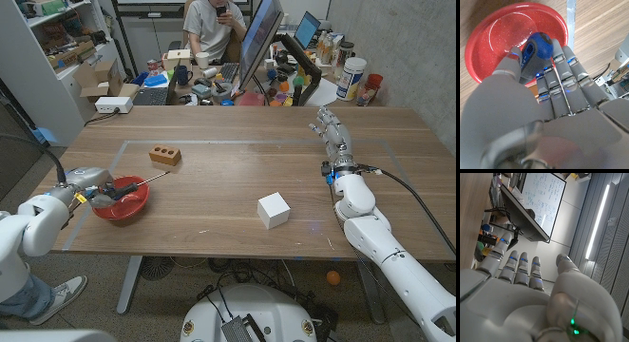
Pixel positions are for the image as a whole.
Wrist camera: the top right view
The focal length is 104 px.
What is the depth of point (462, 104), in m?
0.297
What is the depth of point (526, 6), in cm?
10.8
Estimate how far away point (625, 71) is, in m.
1.496
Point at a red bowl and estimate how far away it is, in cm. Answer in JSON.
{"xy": [501, 42], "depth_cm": 18.7}
